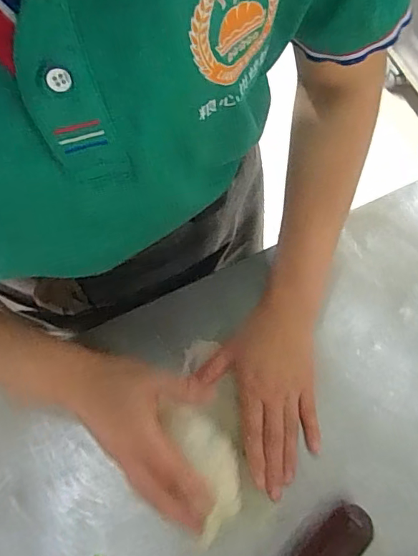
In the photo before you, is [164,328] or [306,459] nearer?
[306,459]

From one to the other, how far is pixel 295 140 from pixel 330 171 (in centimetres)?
4.5

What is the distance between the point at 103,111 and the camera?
21.8 cm

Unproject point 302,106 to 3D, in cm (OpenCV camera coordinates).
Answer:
(8.1, -14.6, 38.9)

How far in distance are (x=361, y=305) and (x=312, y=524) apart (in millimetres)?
214

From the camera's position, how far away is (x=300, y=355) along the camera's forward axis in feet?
1.44

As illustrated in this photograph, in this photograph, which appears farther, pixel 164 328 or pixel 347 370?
pixel 164 328

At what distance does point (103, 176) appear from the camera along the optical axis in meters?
0.24

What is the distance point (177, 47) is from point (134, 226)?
0.390 ft

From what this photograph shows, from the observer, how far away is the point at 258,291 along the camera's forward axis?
530 millimetres

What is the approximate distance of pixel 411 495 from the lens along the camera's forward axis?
434 millimetres

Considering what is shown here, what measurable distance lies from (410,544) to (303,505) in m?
0.10

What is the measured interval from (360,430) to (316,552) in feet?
0.37

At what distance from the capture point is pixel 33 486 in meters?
0.48

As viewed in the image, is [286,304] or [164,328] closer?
[286,304]

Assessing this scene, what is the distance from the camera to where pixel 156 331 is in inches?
20.64

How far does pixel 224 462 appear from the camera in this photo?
42.0 centimetres

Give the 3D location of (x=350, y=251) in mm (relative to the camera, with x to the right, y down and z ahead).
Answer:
(162, -31, 515)

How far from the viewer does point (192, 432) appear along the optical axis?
16.51 inches

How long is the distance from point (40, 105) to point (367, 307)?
385mm

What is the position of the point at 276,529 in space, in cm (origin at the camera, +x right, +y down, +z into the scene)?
(6.6, 22.7, 44.3)
